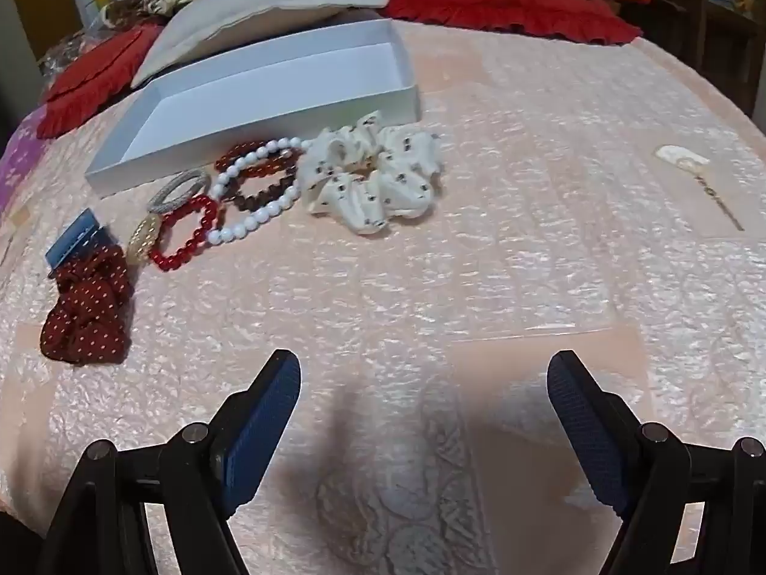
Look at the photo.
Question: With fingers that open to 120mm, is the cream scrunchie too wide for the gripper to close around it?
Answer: no

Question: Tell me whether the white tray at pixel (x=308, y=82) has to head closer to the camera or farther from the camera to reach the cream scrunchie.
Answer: closer

